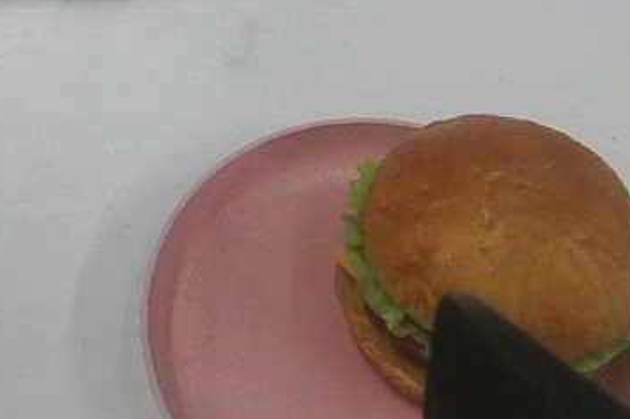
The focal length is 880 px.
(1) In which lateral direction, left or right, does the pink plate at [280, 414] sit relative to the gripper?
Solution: Right.
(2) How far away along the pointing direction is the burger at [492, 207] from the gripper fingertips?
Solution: 17.6 centimeters.
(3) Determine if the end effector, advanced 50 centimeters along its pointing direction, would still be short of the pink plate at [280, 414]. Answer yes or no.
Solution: No.
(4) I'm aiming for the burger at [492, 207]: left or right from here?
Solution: Right.
